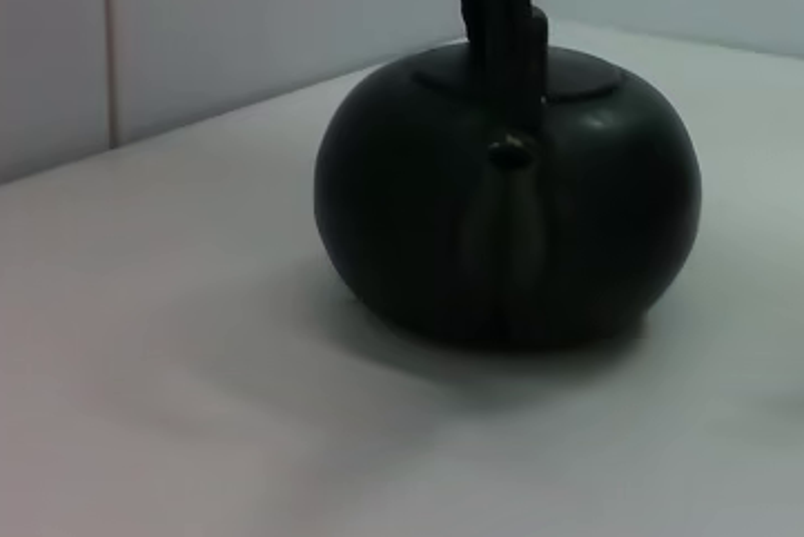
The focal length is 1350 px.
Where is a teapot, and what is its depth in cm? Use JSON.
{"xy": [511, 181], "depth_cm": 40.6}
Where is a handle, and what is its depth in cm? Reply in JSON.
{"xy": [504, 25], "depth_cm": 40.6}
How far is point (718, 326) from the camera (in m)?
0.480
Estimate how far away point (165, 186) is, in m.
0.587
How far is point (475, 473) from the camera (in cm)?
37.7
